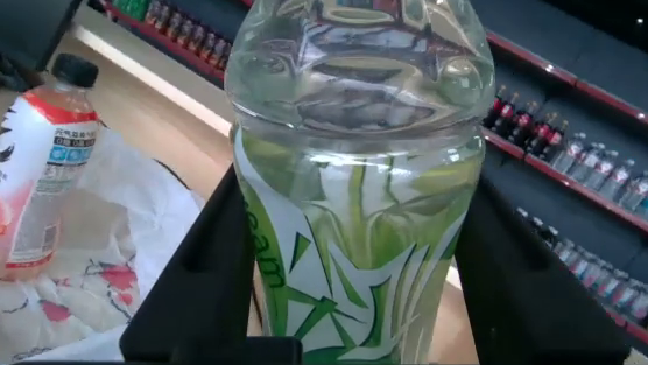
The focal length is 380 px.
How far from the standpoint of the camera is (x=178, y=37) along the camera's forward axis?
6.254 ft

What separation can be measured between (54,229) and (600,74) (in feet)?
7.063

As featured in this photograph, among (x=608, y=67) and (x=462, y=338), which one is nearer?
(x=462, y=338)

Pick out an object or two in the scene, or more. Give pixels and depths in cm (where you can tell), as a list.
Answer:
- shopping bag (58, 301): 36.1 cm
- green bottle (354, 184)
- pink drink bottle (34, 179): 31.1 cm

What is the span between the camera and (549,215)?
1.918 m

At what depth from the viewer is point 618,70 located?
5.711 ft

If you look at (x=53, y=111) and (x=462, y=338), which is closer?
(x=53, y=111)

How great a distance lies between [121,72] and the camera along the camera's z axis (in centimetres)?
65.5

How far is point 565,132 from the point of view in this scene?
5.901ft

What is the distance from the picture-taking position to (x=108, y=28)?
0.594m

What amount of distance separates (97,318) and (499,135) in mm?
1807

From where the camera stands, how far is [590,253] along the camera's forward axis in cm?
181.9

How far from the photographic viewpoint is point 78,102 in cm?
31.2

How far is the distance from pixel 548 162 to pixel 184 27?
1881 mm

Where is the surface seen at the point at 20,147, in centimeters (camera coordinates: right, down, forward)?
(-23.8, -2.8, 29.8)

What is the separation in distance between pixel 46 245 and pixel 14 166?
8.6cm

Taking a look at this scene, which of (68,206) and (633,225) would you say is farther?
(633,225)

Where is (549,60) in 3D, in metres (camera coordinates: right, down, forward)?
(1.077, -0.586, 1.805)
